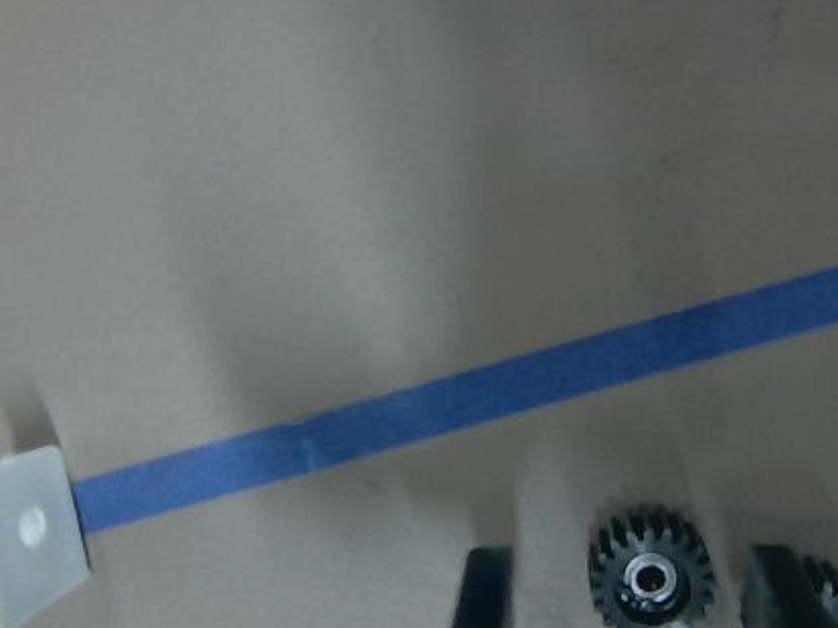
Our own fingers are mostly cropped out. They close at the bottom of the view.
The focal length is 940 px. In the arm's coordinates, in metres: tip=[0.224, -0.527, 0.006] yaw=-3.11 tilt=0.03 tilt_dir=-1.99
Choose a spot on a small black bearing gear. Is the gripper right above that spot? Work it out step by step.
Small black bearing gear: at (652, 580)
Where the gripper would land: (625, 582)
Error right in the picture ≈ 0.005 m
Error up in the picture ≈ 0.000 m
Picture right, in the arm's axes = (cos(yaw), sin(yaw)) = (cos(-3.11), sin(-3.11)) = (-1.000, -0.032)
Picture up, in the arm's axes = (-sin(yaw), cos(yaw)) = (0.032, -1.000)
Move = error right × picture right + error up × picture up = 0.005 × (-1.000, -0.032) + 0.000 × (0.032, -1.000) = (-0.005, 0.000) m
Target = tip + move = (0.224, -0.527) + (-0.005, 0.000) = (0.219, -0.527) m
Length of the move = √((-0.005)² + 0.000²) = 0.005 m
Lined up (within 0.02 m)? 0.005 < 0.02, so yes
